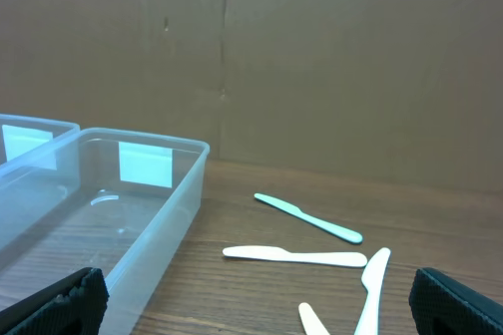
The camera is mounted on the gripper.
What is the fingertip distance to the pale utensil near (251, 251)? Round it.
12 inches.
